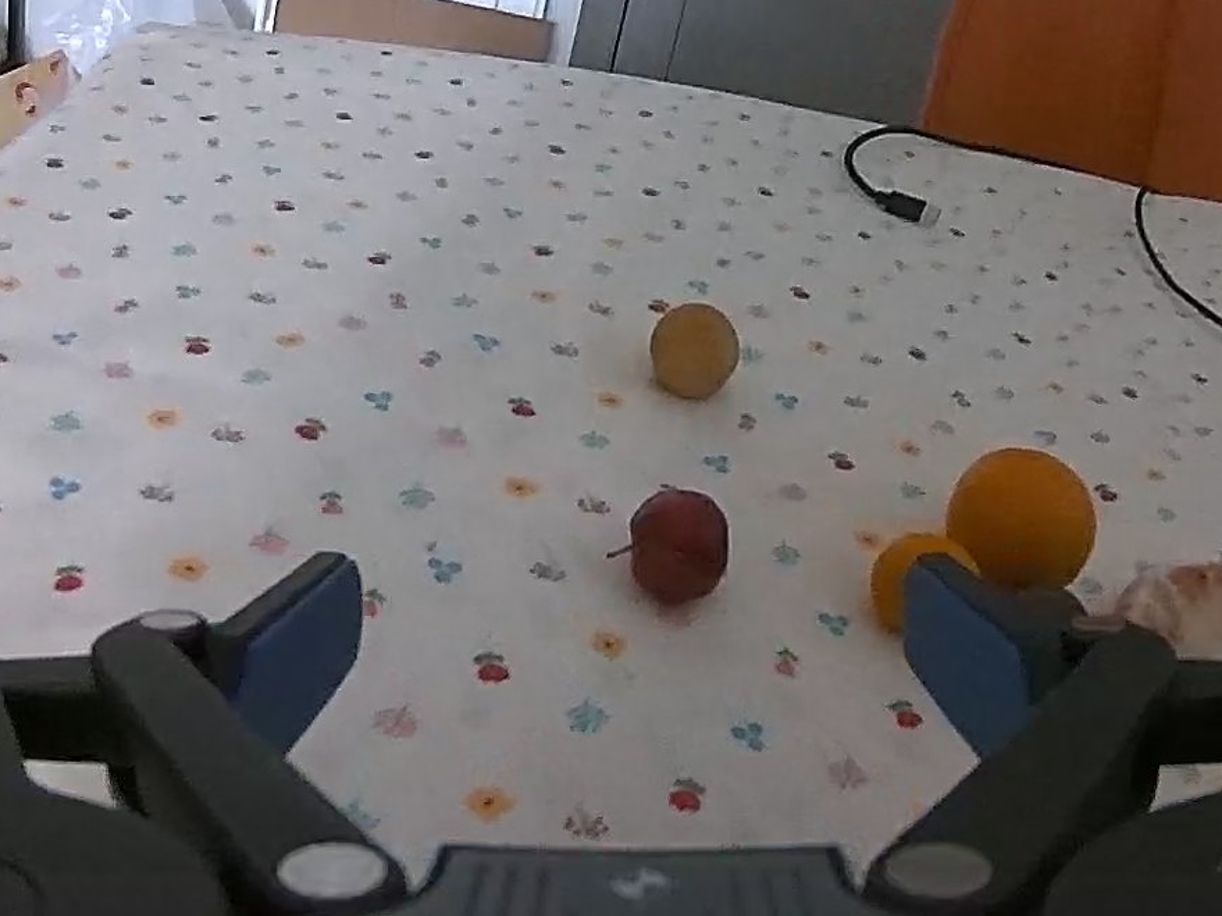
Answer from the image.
- Width of the red fruit at (x=683, y=540) please.
- approx. 0.021m
- How far is the yellowish fruit at (x=1022, y=509) located from the red fruit at (x=683, y=540)?
- approx. 0.082m
